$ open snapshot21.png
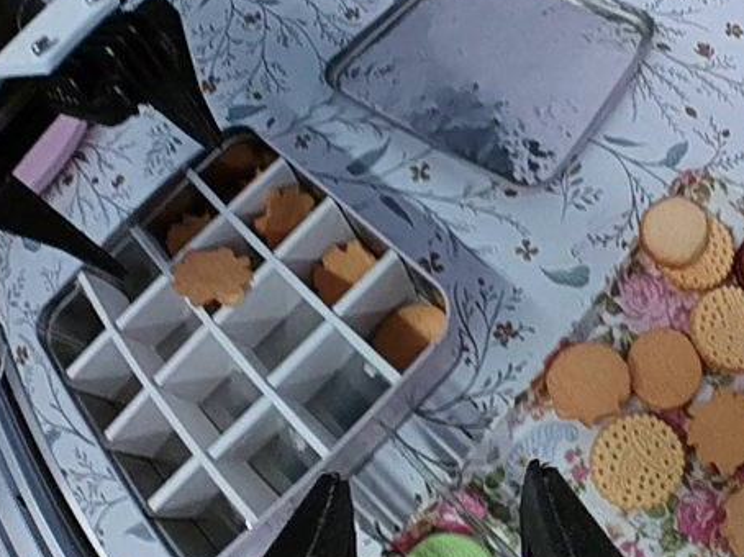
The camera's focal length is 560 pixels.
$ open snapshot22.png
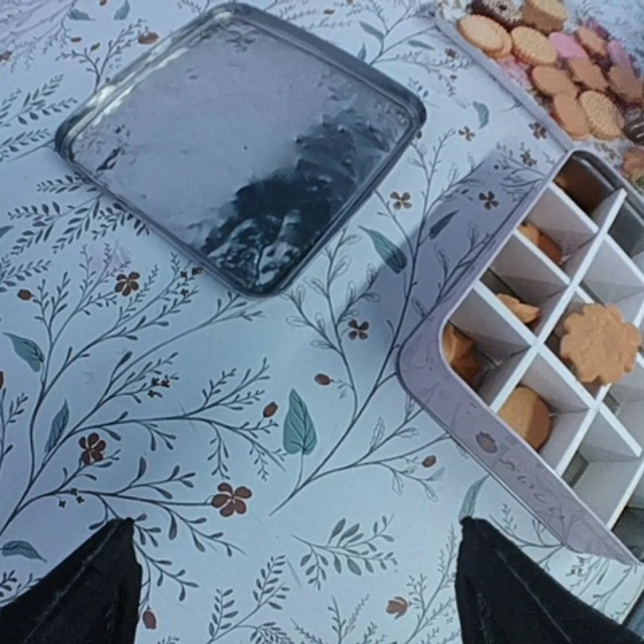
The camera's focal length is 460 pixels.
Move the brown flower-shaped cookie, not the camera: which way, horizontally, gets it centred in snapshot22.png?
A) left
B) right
A
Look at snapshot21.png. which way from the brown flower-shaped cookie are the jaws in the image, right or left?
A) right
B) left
A
